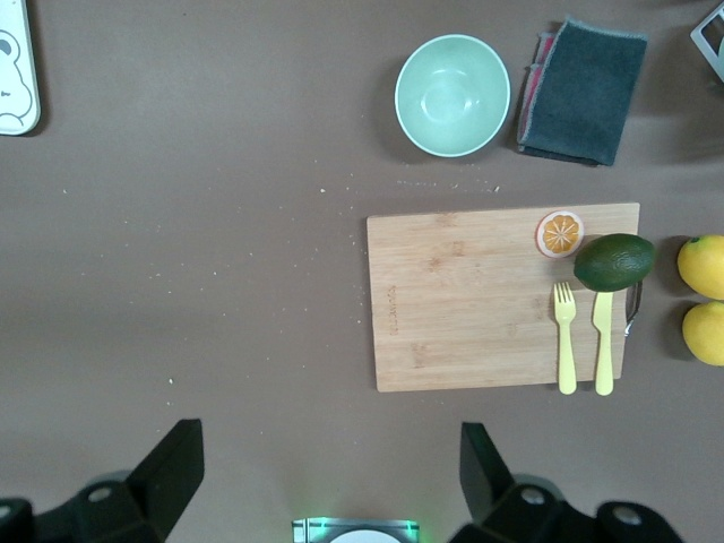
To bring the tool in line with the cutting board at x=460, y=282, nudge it right.
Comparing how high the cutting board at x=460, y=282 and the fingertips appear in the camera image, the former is higher.
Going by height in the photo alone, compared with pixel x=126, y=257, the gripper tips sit lower.
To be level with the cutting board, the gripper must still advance 385mm.
